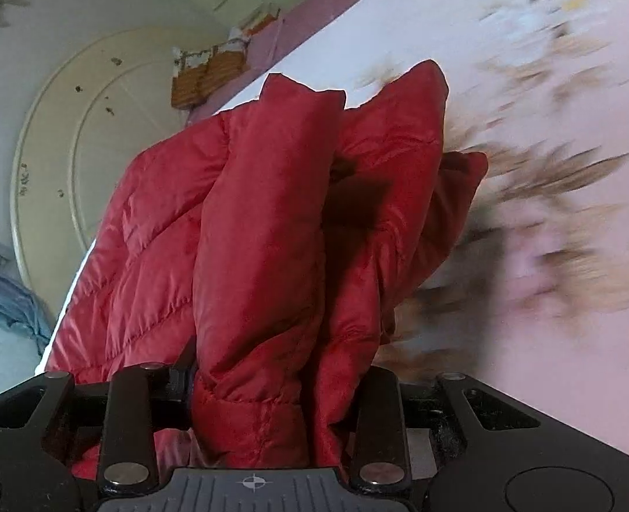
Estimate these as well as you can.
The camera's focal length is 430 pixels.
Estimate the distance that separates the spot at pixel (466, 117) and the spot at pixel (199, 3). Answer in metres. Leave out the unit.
2.330
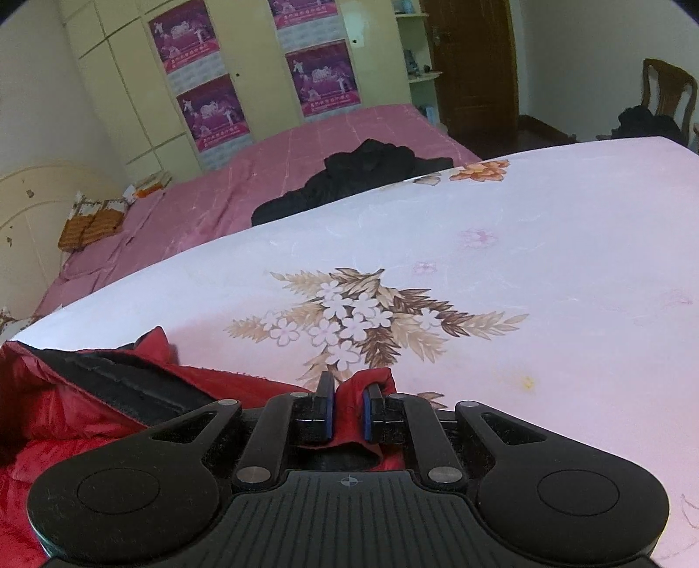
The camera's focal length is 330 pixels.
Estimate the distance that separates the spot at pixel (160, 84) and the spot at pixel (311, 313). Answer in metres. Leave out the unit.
2.165
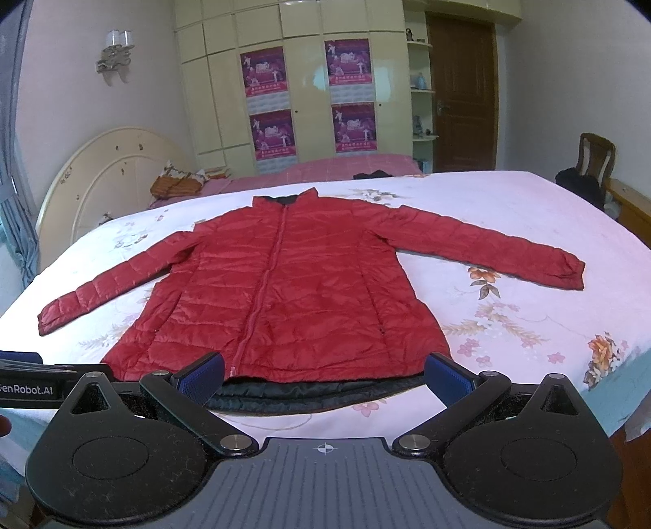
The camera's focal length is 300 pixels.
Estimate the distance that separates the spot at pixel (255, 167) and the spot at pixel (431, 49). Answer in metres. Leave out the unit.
2.181
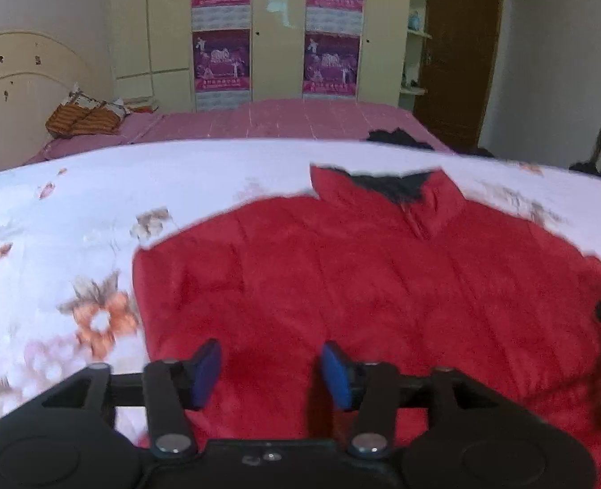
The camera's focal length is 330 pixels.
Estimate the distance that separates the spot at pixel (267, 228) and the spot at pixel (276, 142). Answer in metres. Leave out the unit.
0.256
